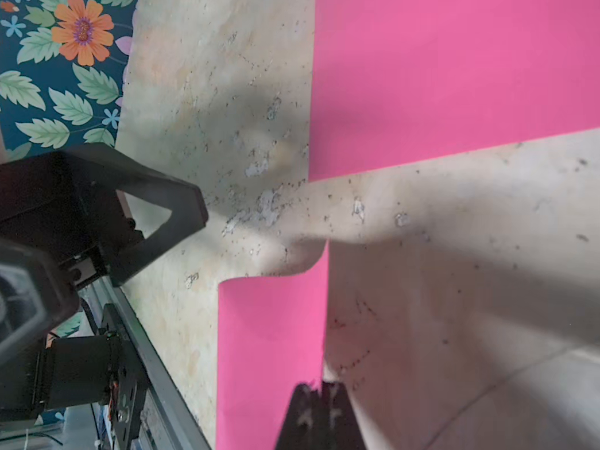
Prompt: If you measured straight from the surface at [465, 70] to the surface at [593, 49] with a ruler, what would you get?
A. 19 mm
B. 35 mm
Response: B

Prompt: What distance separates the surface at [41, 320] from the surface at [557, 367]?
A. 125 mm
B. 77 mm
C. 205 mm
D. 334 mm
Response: A

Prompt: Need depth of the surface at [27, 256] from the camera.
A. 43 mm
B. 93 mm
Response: B

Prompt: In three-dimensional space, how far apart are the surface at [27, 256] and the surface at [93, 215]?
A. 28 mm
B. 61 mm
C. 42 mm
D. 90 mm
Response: D

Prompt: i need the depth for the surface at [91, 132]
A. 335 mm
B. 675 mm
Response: B

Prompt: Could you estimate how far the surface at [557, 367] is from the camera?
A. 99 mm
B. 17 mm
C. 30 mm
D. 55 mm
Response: A

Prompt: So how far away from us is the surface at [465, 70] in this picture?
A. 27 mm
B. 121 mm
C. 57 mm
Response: B

